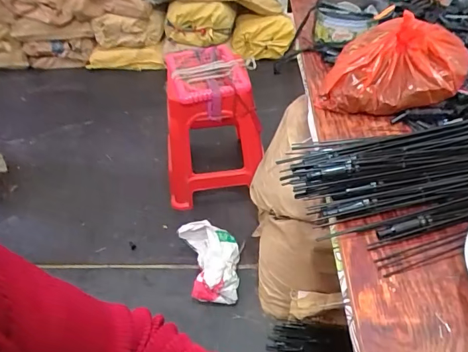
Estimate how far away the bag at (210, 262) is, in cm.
136.1
